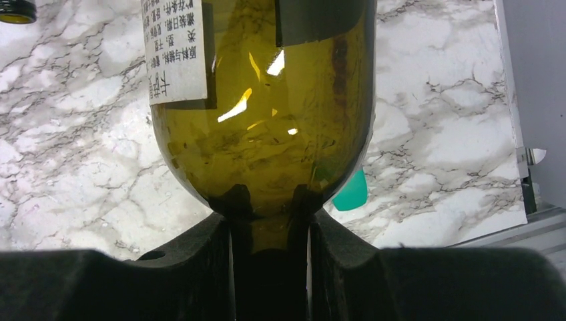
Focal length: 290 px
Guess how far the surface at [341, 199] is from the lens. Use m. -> Approximately 0.318 metres.
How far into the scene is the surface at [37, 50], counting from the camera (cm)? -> 29.6 centimetres from the camera.
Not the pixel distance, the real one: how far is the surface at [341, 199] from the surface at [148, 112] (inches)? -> roughly 9.1 inches
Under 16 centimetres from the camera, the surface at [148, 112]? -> Nope
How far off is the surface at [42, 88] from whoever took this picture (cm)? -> I'd estimate 30.3 centimetres.
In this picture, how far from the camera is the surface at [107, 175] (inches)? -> I'd estimate 12.7 inches.
